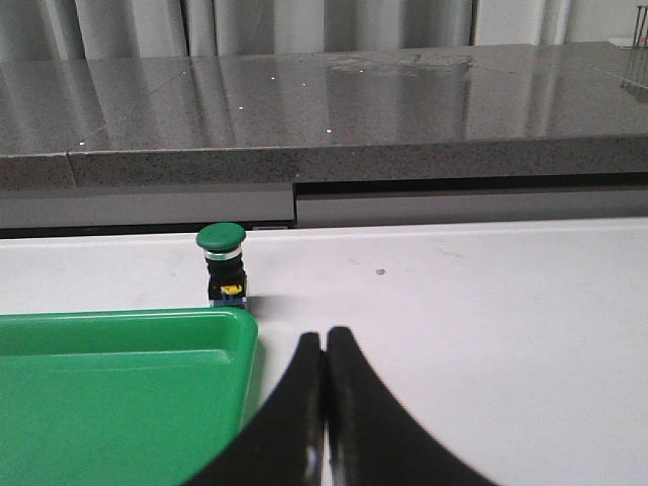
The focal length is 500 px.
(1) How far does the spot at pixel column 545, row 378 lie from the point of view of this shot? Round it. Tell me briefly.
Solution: Looks like 35 cm.
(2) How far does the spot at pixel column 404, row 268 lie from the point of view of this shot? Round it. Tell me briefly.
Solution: Looks like 48 cm.
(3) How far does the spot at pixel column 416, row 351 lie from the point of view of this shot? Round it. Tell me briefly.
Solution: Looks like 38 cm.
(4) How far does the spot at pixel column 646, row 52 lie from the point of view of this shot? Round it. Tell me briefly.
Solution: Looks like 92 cm.
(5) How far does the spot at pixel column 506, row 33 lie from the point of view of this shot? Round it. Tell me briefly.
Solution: Looks like 106 cm.
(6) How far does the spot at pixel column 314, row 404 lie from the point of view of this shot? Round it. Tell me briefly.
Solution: Looks like 8 cm.
